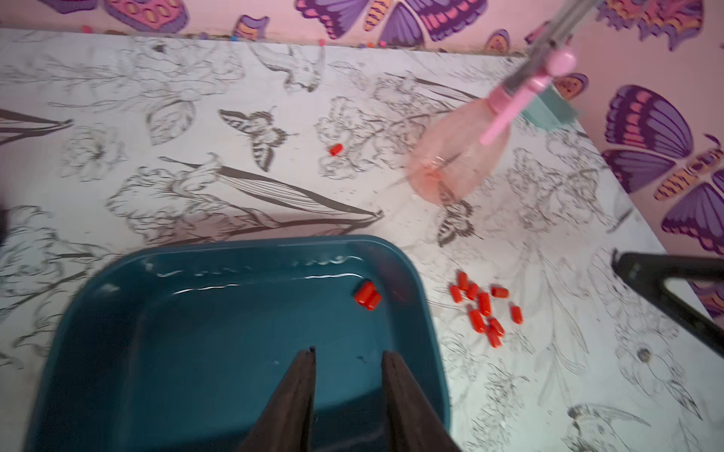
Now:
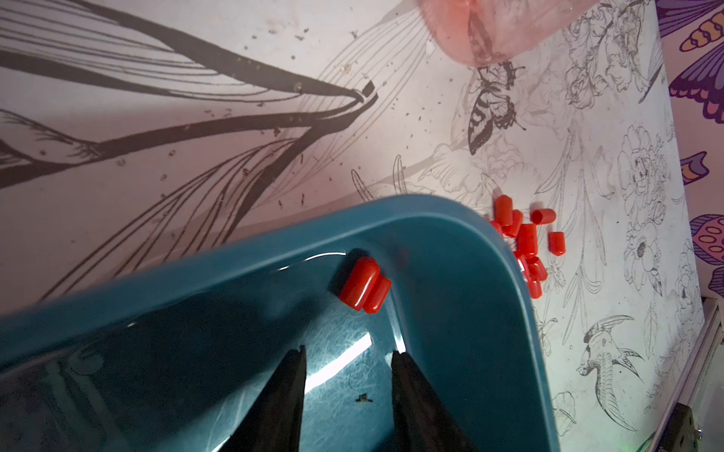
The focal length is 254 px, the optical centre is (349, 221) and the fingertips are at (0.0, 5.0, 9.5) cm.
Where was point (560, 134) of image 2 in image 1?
[516, 245]
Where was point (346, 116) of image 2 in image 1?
[367, 222]
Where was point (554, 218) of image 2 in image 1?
[509, 295]
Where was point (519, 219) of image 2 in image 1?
[474, 288]
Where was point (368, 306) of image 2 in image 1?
[367, 305]
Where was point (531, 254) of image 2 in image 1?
[486, 313]
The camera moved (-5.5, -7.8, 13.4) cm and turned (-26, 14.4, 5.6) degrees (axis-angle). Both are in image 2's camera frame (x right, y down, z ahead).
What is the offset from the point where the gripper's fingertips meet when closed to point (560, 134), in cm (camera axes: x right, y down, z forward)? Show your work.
In image 1: (516, 245)
Lens distortion: small
Corrected for the turn = (516, 245) rotated by (26, -14.4, -5.6) degrees = (440, 116)
Disparity in x = 440 - 560 = -120 px
Pixels from centre = 440 - 349 = 91 px
Depth = (focal length * move right - pixels from centre * move ahead) / disparity = (254 * (-5.5) - 91 * 13.4) / (-120) = (-1397 - 1219.4) / (-120) = -2616.4 / (-120) = 21.8 cm
Right of the camera: about 18.2 cm
Down from the camera: about -7.0 cm
From the fingertips = (right, down, depth) - fingertips = (18.2, -7.0, 21.8) - (0.0, 5.0, 9.5) = (18.2, -12.0, 12.3) cm
Between the fingers? no
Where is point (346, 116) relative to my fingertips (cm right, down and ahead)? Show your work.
In image 1: (367, 222)
Lens distortion: small
Corrected for the turn = (367, 222) rotated by (26, -14.4, -5.6) degrees = (294, 98)
Disparity in x = 294 - 346 = -52 px
Pixels from centre = 294 - 349 = -55 px
Depth = (focal length * move right - pixels from centre * move ahead) / disparity = (254 * (-5.5) - (-55) * 13.4) / (-52) = (-1397 - (-737)) / (-52) = -660 / (-52) = 12.7 cm
Right of the camera: about -0.1 cm
Down from the camera: about -5.0 cm
From the fingertips = (right, down, depth) - fingertips = (-0.1, -5.0, 12.7) - (0.0, 5.0, 9.5) = (-0.1, -10.0, 3.2) cm
Between the fingers? no
